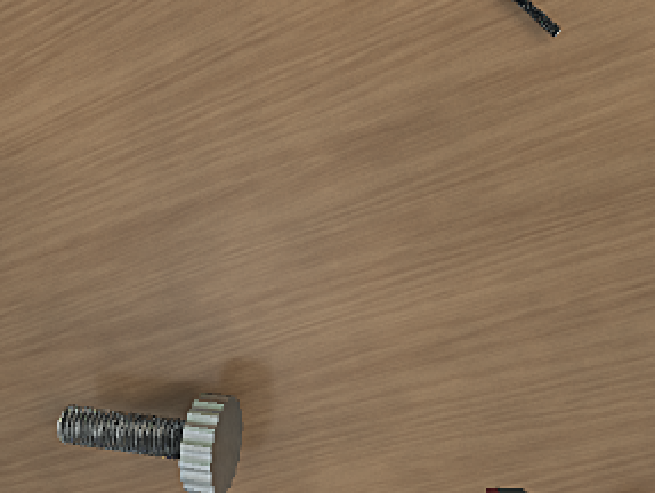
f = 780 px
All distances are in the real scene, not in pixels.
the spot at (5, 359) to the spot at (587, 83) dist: 197 mm
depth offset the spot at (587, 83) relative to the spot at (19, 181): -42 mm
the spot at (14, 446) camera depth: 265 mm
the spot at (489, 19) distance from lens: 189 mm
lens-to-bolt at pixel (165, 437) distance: 227 mm
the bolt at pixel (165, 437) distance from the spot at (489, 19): 145 mm
